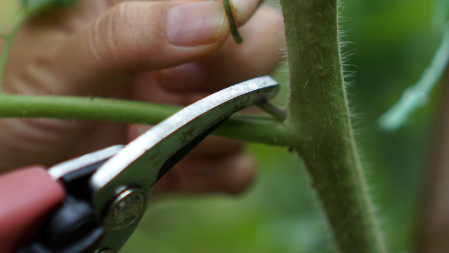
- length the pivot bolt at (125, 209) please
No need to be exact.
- 0.02 m.
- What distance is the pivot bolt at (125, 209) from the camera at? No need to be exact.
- 0.23 m.
